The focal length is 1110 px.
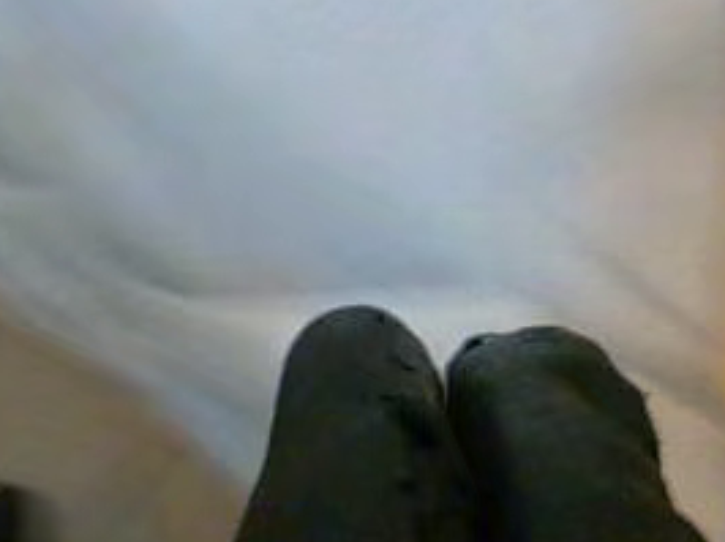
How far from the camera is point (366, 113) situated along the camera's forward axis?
0.179 meters

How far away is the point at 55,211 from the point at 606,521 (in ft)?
0.556

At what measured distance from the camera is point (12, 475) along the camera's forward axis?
0.887 meters

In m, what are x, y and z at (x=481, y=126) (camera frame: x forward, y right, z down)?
(0.172, 0.018, -0.022)

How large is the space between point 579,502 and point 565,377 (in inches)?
0.59

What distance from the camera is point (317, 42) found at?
18.1 cm

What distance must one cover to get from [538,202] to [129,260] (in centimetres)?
8.2

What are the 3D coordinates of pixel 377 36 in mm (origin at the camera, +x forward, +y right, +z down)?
(178, 2, -37)

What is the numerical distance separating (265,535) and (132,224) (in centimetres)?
14.7

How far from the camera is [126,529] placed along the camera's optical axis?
2.803ft

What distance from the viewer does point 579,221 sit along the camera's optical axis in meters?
0.167

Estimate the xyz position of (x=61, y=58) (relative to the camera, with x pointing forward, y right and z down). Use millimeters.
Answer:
(204, -56, -39)

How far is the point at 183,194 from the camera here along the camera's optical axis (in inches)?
7.74

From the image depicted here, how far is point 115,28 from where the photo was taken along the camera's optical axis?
0.645ft

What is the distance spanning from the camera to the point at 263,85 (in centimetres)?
18.5

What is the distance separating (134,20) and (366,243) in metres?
0.058

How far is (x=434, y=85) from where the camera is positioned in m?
0.174
